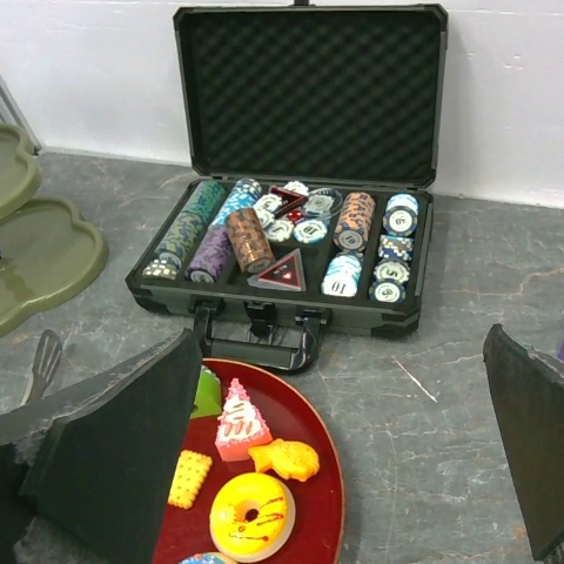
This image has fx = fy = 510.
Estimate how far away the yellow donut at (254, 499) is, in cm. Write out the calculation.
Physical size ≈ 6.7 cm
Edges: (210, 518), (294, 518)
Size in pixels = 294 − 210 = 84 px
Distance = focal length × physical size / size in pixels = 510 × 6.7 / 84 = 40.7 cm
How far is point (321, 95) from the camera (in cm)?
62.6
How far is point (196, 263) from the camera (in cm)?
56.5
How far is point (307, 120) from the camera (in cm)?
64.6
